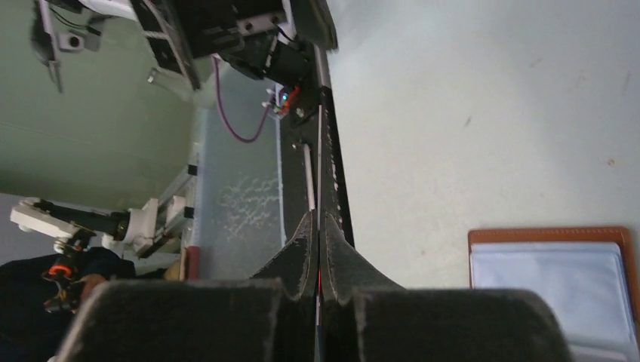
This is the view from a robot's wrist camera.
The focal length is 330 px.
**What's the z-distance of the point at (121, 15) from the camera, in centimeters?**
46.2

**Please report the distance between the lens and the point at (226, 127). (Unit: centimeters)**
78.9

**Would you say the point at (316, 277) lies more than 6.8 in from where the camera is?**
no

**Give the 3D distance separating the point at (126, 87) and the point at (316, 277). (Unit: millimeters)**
1549

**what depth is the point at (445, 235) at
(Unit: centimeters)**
30.3

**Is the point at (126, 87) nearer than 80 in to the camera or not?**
yes

